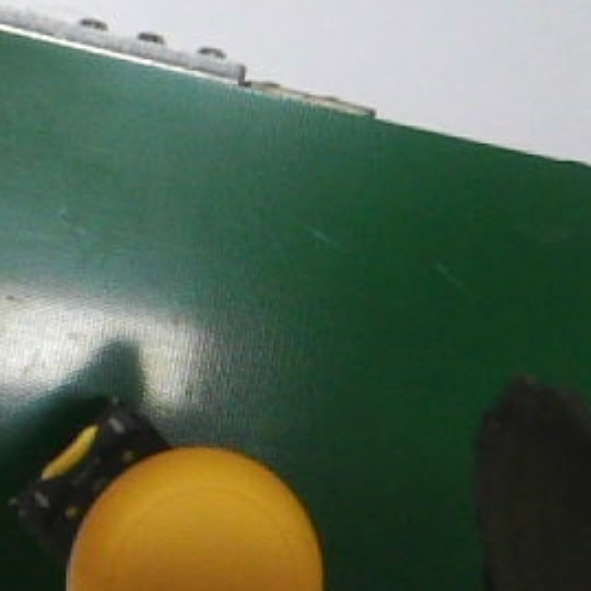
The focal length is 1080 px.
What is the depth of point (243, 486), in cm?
16.5
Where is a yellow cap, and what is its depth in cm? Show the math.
Position in the image: (197, 556)
Endpoints: (67, 585), (320, 585)
Apparent span = 320 - 67 = 253 px
Actual span ≈ 3.8 cm
Distance = focal length × actual span / apparent span = 1080 × 3.8 / 253 = 16.2 cm
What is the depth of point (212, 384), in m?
0.237
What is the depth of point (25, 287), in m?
0.230
